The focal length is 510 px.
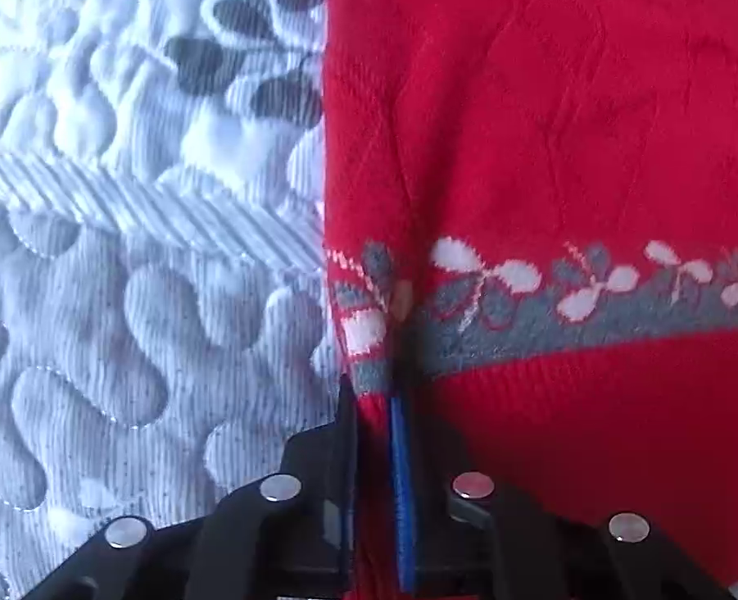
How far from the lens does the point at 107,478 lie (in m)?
0.097

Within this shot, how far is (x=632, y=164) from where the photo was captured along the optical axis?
15.1cm

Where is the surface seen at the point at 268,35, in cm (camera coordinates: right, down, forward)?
(-3.0, -7.7, 13.2)

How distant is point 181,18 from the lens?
12.6 centimetres

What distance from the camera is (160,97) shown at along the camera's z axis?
0.119 meters

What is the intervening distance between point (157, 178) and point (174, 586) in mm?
92

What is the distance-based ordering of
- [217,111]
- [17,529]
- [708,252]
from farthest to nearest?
[708,252] > [217,111] > [17,529]

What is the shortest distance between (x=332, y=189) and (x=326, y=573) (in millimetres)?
88

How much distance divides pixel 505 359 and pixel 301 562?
7.5cm

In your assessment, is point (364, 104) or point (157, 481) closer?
point (157, 481)

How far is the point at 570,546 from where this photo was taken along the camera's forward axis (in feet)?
0.229

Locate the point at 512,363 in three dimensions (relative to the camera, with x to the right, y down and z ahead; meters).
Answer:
(0.036, 0.016, 0.123)

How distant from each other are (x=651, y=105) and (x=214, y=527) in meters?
0.196

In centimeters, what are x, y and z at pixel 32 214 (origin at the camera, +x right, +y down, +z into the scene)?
(-8.4, -2.0, 10.3)

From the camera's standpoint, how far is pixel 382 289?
4.57 inches

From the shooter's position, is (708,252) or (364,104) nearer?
(364,104)

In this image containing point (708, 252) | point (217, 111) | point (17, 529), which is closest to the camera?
point (17, 529)

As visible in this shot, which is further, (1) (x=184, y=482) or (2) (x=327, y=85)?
(2) (x=327, y=85)

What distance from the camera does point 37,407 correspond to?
0.096 metres

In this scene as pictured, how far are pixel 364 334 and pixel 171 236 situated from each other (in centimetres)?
5.1

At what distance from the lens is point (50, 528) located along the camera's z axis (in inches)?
3.56

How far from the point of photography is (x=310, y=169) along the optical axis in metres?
0.127

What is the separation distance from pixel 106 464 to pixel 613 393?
0.426 ft
